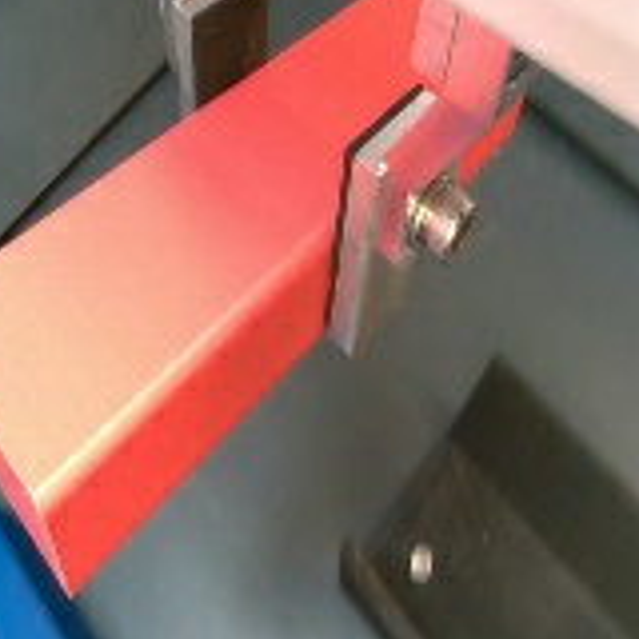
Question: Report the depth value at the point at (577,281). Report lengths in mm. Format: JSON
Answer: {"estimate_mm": 348}

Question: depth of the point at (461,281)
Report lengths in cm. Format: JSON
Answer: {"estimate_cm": 35.0}

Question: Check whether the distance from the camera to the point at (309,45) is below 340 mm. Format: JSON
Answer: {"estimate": true}

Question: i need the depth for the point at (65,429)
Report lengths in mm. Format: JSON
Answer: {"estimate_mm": 96}

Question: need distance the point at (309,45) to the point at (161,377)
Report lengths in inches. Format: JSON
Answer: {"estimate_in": 3.4}

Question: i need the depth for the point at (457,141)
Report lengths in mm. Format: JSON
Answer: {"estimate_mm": 118}

